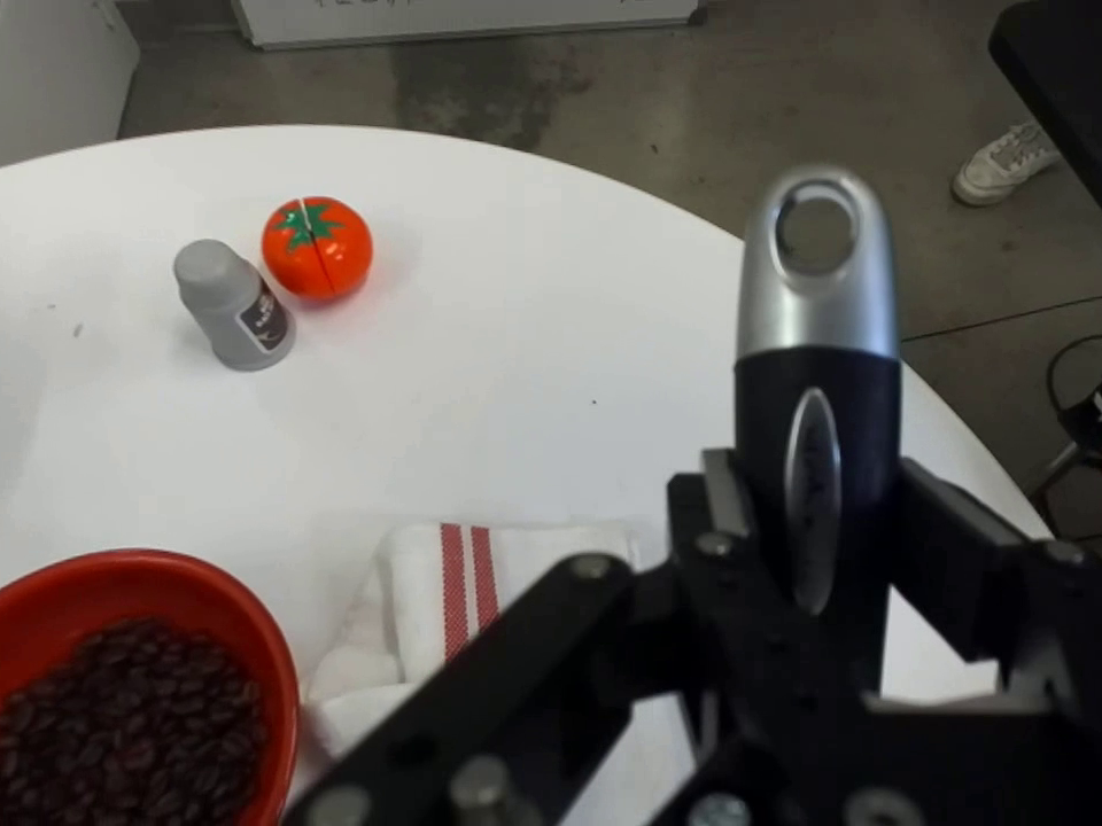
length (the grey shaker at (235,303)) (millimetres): 77
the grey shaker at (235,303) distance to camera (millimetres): 426
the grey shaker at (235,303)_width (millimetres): 39
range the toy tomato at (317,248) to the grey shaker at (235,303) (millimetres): 55
